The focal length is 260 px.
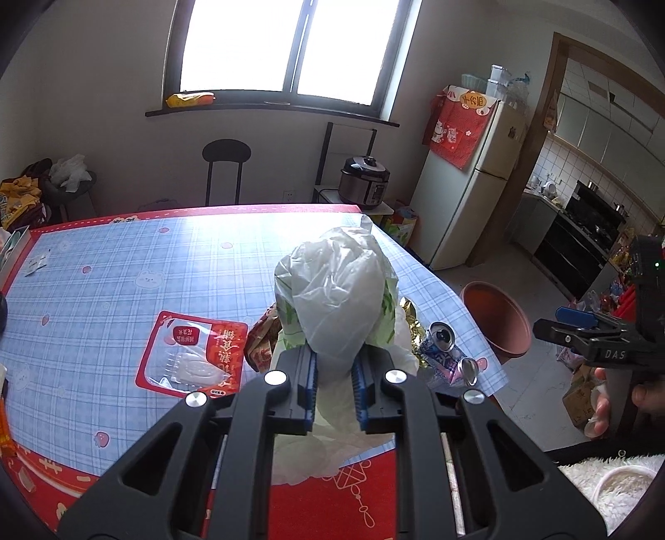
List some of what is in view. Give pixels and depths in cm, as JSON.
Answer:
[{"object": "bench", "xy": [125, 266], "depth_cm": 40.4}, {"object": "white plastic bag", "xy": [336, 298], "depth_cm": 9.2}]

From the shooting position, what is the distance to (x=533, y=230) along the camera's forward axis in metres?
2.487

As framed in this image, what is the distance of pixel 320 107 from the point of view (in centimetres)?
138.4

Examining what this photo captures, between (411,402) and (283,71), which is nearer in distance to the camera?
(411,402)

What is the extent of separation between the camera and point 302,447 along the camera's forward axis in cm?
12.2

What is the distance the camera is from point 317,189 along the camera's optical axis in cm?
160.0

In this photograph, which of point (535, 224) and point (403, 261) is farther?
point (535, 224)

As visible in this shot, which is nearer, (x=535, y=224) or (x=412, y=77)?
(x=412, y=77)

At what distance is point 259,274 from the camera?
0.479 meters

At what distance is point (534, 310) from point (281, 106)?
2574 millimetres

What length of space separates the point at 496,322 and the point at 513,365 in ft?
3.421

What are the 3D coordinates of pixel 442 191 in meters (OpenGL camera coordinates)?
(0.765, 0.528, -1.633)

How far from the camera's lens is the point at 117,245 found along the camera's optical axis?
1.443 feet

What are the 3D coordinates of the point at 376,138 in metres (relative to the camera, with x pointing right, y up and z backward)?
(0.298, 0.874, -1.581)

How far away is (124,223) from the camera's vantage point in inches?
19.74

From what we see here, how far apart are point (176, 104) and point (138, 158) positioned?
0.338 metres

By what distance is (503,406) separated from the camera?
1.052 metres

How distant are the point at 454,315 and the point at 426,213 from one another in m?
1.509
